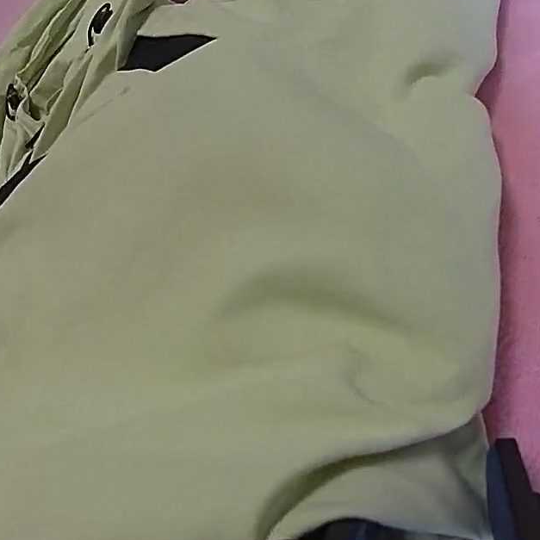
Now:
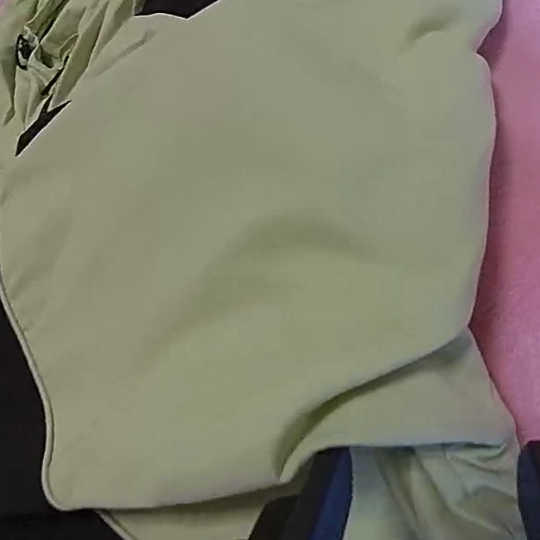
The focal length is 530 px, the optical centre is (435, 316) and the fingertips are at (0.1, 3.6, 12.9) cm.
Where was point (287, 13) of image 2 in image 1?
[270, 65]
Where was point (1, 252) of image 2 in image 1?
out of view
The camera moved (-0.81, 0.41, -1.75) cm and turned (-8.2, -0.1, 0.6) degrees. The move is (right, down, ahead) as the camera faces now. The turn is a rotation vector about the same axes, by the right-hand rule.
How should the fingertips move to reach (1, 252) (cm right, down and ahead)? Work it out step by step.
Match in image 1: out of view, so can't triangulate
Depth by eye ~ 20.3 cm
Right of the camera ~ -22.4 cm
Down from the camera ~ -3.3 cm
From the fingertips = (right, down, depth) - fingertips = (-22.4, -3.3, 20.3) - (0.1, 3.6, 12.9) = (-22.5, -6.9, 7.4) cm
Between the fingers? no
